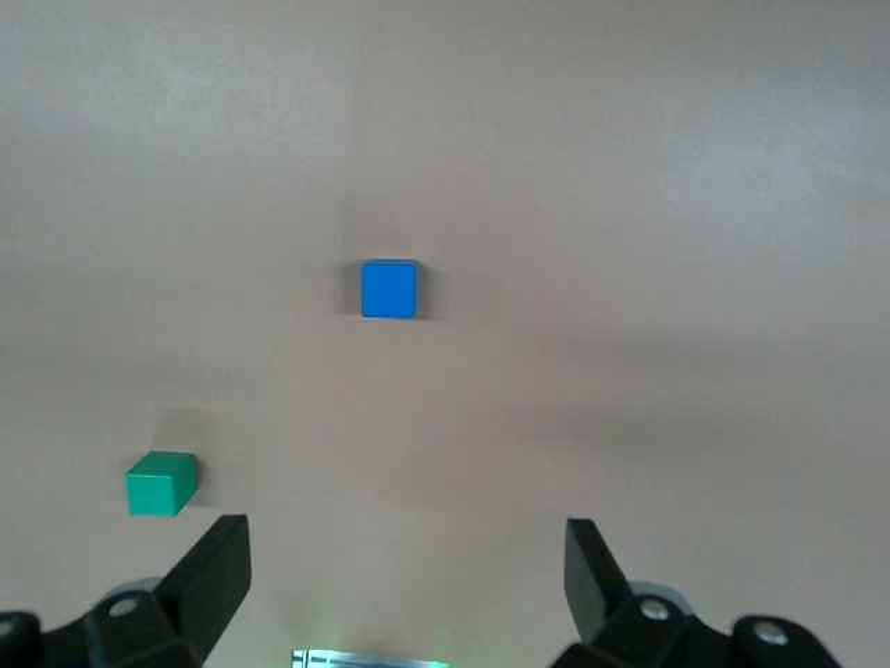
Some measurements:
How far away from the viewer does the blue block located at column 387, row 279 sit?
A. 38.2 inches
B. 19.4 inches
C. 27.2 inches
B
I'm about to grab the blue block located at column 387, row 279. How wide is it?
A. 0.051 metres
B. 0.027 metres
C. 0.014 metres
A
